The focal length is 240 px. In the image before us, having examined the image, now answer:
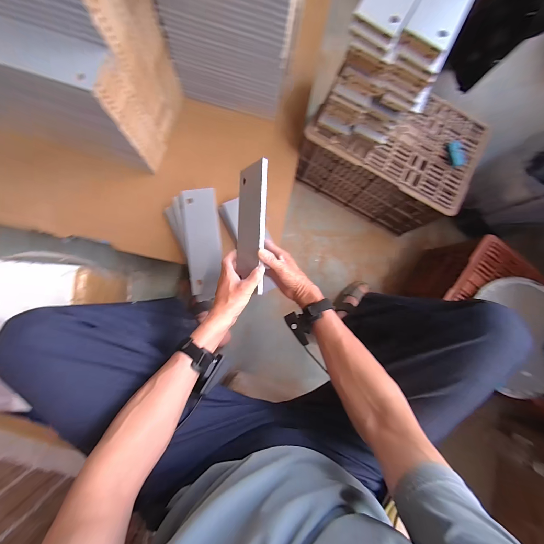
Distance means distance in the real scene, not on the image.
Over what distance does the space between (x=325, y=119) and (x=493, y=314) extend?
0.545 m

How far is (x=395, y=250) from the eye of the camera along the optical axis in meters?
0.859

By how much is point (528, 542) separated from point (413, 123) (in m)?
1.227

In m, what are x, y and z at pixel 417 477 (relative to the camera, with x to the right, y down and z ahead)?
(0.146, 0.205, 0.242)

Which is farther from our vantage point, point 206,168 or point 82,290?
point 206,168

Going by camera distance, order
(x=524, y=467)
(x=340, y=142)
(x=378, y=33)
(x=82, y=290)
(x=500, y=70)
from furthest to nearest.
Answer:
(x=500, y=70) > (x=524, y=467) > (x=340, y=142) > (x=82, y=290) > (x=378, y=33)

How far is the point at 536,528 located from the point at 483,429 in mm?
235

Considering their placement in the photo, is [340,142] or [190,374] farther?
[340,142]

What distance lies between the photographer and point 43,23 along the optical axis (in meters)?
0.485

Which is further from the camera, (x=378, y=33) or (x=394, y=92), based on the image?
(x=394, y=92)

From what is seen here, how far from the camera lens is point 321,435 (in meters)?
0.419

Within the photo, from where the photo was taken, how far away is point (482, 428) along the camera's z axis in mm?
833

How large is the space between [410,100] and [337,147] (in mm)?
178

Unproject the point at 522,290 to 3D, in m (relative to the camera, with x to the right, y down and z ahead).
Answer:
(0.629, 0.047, 0.609)

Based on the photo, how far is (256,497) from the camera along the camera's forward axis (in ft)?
0.892

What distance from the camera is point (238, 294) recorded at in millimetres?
437

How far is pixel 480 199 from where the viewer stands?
78.6cm

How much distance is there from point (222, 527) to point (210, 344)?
0.217 meters

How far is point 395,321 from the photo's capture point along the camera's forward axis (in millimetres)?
519

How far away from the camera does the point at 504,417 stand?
76.1 cm

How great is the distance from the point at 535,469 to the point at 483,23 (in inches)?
48.79

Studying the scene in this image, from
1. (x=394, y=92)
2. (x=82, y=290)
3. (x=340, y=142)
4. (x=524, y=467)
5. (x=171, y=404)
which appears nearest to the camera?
(x=171, y=404)

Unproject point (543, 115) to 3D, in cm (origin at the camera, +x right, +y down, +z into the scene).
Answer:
(119.1, -68.8, 106.2)
